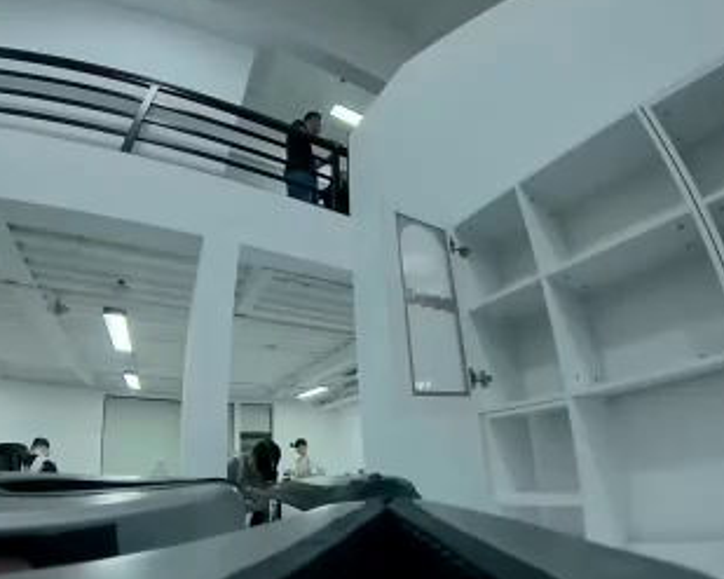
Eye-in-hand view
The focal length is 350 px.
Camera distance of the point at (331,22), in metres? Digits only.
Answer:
3.786
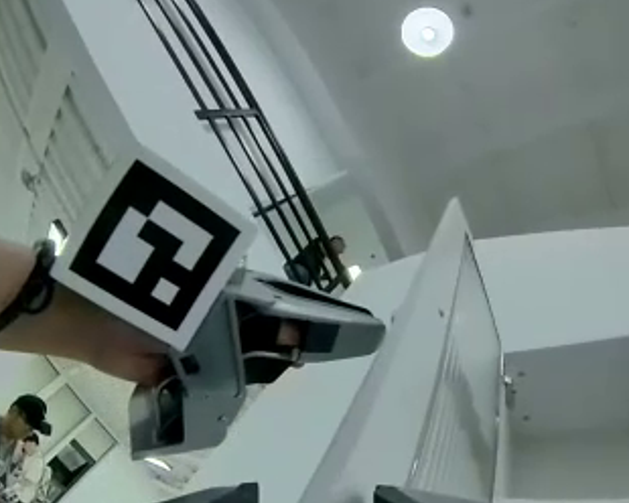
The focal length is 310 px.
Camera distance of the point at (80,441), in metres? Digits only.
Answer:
4.144
